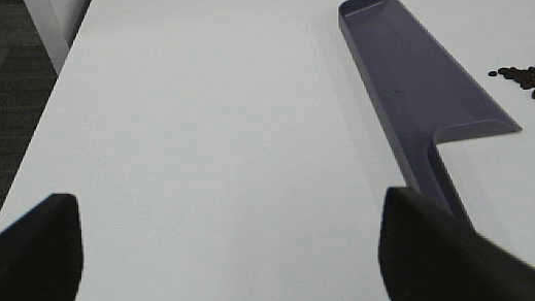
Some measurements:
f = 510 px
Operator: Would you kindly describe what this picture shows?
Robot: A dark grey dustpan-like object lies on a white surface near a few small dark brown pieces, with dark gripper fingers at the bottom corners.
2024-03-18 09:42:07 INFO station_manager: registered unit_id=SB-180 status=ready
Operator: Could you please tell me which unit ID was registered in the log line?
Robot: SB-180
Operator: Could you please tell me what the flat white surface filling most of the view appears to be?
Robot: It appears to be a white tabletop.
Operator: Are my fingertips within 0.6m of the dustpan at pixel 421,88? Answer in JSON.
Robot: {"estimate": true}
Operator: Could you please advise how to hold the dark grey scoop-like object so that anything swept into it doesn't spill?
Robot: Keep it level, open edge slightly raised.
